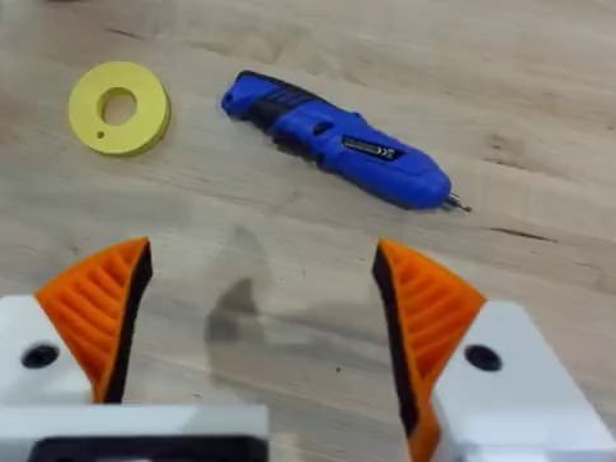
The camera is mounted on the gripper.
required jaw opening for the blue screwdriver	2 inches
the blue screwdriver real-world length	9 inches
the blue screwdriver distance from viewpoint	15 inches
